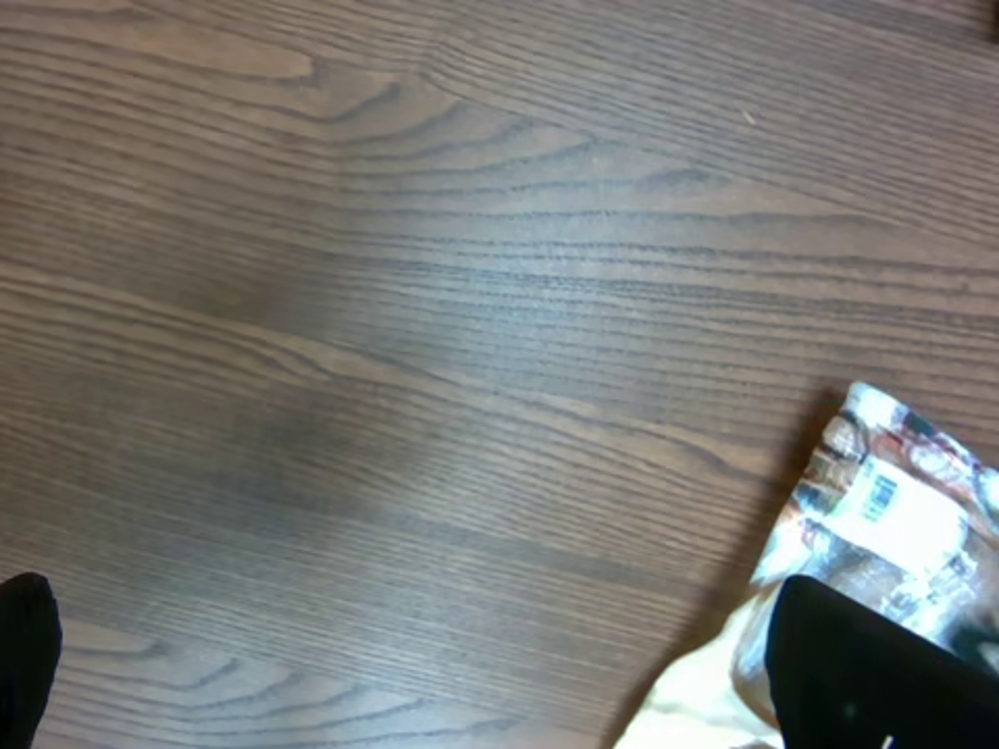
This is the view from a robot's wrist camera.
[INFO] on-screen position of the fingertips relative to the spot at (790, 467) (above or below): Below.
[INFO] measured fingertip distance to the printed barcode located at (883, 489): 338 millimetres.
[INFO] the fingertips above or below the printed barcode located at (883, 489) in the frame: Below.
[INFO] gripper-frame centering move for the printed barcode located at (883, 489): Right 239 millimetres and down 124 millimetres.
